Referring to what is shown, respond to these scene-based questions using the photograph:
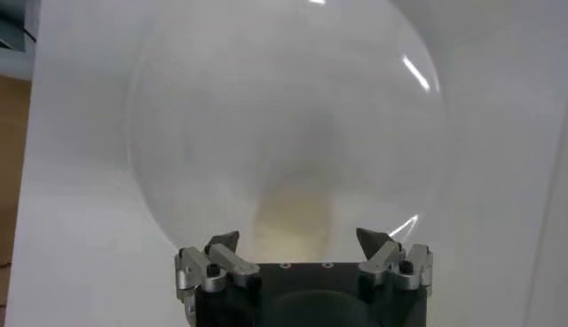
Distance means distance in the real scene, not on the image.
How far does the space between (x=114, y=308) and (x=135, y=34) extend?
0.260m

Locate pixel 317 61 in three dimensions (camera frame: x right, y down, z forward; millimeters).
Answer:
(31, -107, 292)

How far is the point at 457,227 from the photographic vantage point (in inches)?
13.92

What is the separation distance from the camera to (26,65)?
2.362ft

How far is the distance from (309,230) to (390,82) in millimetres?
178

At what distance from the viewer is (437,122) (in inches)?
12.17

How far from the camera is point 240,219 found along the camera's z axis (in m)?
0.295

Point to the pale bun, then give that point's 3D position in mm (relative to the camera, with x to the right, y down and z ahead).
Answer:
(293, 218), at (7, 51, 307)

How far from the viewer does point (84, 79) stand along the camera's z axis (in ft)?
0.853

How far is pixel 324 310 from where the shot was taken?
0.128m

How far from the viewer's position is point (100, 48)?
261 mm

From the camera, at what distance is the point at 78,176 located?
265 mm

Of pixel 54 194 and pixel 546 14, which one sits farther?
pixel 546 14

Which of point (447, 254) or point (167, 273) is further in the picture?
point (447, 254)

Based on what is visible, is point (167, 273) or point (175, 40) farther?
point (167, 273)

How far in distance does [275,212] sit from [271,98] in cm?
11.6

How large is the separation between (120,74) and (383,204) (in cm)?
29.4

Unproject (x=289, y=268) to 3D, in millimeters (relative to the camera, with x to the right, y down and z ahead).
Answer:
(2, 55, 161)
